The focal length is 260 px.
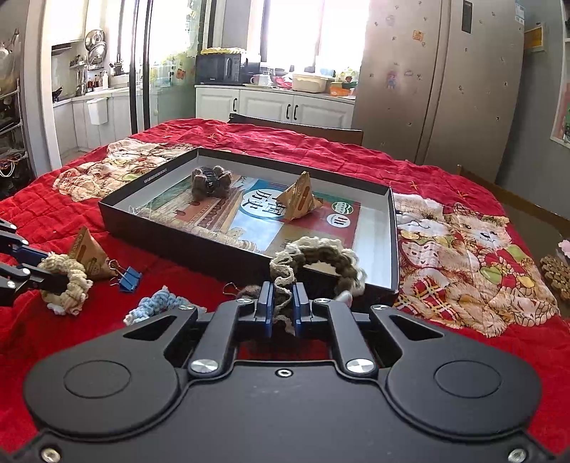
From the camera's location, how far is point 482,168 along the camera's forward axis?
1133mm

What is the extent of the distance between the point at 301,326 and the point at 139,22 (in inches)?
82.52

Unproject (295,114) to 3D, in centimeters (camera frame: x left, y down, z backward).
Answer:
(-8.9, -77.7, -176.9)

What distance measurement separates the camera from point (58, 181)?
36.5 cm

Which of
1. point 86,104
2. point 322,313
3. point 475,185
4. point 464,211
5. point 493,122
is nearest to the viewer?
point 322,313

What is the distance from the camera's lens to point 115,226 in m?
0.253

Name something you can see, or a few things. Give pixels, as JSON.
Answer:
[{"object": "brown-and-cream scrunchie", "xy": [317, 262]}]

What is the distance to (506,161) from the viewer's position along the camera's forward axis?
1.063 metres

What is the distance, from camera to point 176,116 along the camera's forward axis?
2.037 meters

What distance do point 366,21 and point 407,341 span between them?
1.487 meters

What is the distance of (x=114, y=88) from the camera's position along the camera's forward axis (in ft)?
7.957

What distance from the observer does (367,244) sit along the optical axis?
0.285 metres

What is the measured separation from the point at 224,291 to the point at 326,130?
0.712 meters

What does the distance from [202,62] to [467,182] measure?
213.8cm

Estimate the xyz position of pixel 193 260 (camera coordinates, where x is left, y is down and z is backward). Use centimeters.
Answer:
(8.2, 3.4, -23.2)

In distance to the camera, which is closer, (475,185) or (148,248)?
(148,248)

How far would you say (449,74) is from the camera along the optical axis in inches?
39.17

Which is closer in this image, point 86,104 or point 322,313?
point 322,313
